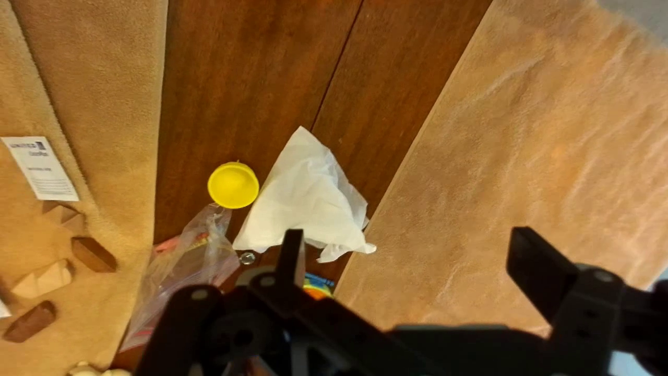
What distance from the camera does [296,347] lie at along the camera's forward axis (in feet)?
0.31

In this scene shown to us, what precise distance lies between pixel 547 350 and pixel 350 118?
430 mm

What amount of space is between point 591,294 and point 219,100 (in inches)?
16.69

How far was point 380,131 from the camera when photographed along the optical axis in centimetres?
50.3

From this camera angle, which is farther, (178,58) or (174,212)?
(174,212)

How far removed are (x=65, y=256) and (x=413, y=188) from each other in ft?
1.54

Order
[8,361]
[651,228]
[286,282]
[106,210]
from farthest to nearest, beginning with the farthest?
[651,228]
[8,361]
[106,210]
[286,282]

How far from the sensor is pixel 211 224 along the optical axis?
0.47 meters

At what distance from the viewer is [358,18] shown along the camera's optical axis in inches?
17.14

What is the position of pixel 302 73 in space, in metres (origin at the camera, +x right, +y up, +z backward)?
(-0.040, 0.138, -0.452)

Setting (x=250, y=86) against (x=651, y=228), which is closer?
(x=250, y=86)

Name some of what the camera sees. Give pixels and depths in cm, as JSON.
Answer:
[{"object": "white cloth", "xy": [308, 199], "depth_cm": 51.6}, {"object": "yellow bowl", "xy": [233, 185], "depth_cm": 47.6}]

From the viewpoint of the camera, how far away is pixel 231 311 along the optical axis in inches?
4.37

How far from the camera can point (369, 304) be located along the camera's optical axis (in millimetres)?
639

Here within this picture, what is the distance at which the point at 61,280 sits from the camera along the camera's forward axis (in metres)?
0.48

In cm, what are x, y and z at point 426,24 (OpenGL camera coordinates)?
(10.6, 19.6, -45.2)

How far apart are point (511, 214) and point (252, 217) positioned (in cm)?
39.7

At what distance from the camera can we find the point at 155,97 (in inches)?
17.12
